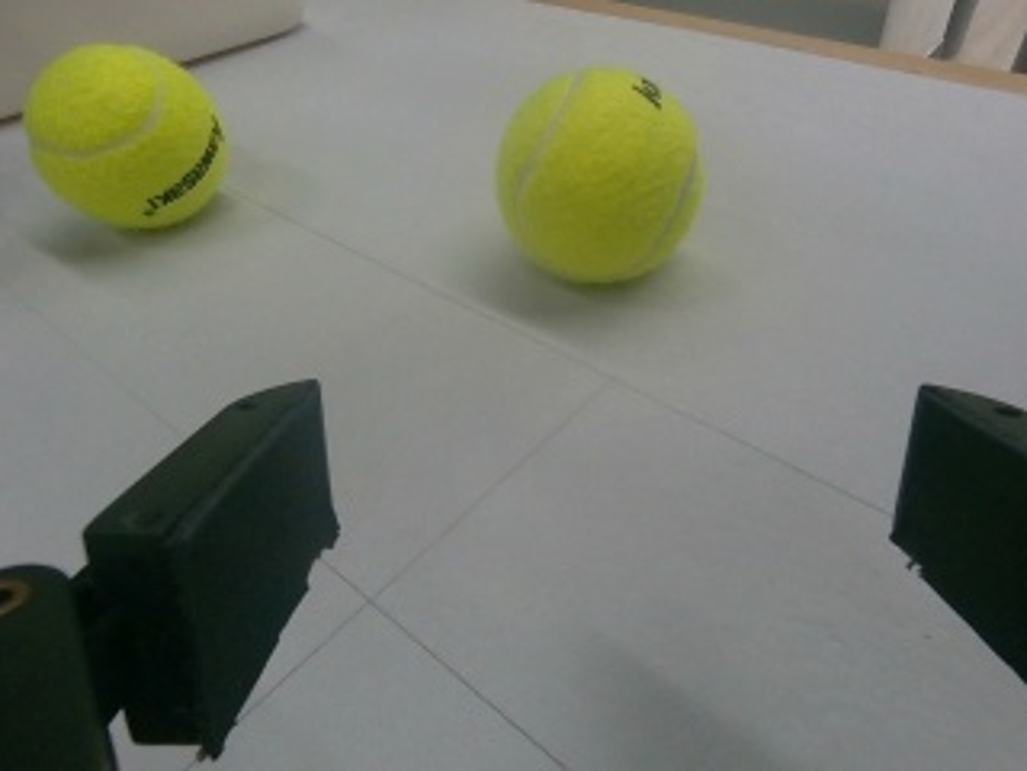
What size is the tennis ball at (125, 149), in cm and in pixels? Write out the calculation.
Actual size ≈ 6.4 cm
Edge pixels: (125, 46), (125, 226)
Apparent size = 226 − 46 = 180 px
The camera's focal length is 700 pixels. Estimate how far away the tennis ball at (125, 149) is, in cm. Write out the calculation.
Depth = focal length × actual size ÷ apparent size = 700 × 6.4 ÷ 180 = 24.9 cm
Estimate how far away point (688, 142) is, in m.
0.21
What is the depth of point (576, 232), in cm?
20.7
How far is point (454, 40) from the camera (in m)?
0.45
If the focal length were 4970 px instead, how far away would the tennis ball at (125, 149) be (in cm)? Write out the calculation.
Depth = focal length × actual size ÷ apparent size = 4970 × 6.4 ÷ 180 = 176.7 cm
